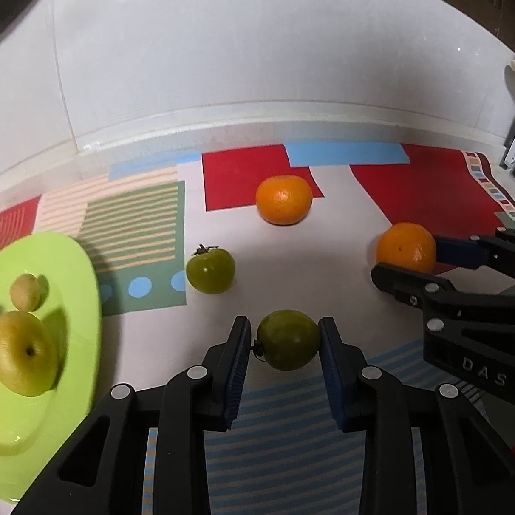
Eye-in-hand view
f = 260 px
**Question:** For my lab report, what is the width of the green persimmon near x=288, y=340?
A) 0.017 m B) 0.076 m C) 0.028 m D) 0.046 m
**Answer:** C

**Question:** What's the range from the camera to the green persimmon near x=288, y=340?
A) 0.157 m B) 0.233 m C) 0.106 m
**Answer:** C

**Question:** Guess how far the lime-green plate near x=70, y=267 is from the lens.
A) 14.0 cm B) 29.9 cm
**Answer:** A

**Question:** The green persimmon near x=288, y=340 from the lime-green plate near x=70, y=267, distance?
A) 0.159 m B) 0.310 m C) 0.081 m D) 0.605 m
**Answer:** A

